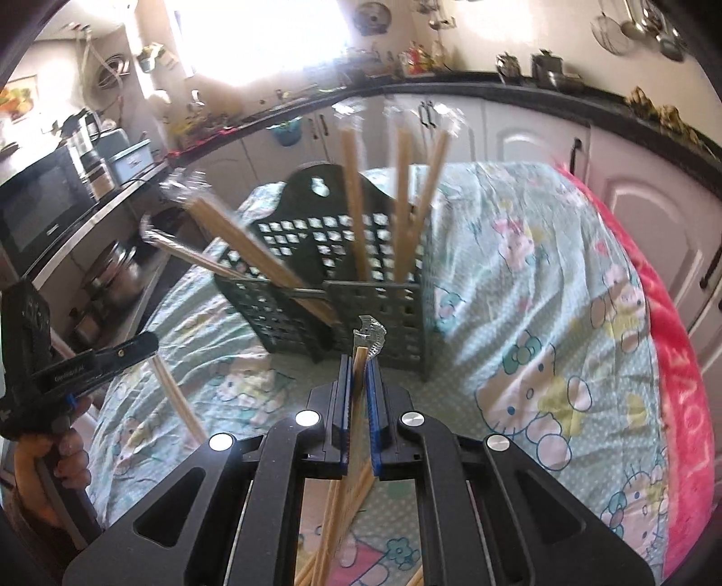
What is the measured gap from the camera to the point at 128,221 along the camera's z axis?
116.5 cm

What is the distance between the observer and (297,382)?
251 mm

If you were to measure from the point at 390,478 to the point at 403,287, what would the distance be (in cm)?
11.1

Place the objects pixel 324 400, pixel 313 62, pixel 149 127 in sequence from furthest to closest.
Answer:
pixel 313 62 > pixel 149 127 > pixel 324 400

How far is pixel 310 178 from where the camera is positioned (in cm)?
20.5

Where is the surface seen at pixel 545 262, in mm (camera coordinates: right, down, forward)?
(225, -41, 277)

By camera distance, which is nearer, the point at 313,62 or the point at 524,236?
the point at 524,236

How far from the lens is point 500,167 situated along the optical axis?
19.08 inches

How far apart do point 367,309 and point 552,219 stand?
1.109ft

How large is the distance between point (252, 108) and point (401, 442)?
2111 millimetres

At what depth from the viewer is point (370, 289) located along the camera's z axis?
0.169m

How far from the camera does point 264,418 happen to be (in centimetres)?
22.9

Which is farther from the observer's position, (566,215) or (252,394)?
(566,215)

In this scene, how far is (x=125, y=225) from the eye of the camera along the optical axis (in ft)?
3.699

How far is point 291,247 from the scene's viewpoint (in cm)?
26.2

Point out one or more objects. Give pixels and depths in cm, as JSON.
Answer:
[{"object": "dark green lattice utensil caddy", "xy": [342, 288], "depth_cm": 17.6}]

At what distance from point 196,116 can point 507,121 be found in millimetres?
1696

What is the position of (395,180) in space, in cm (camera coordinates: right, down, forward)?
(2.7, -8.4, 18.8)
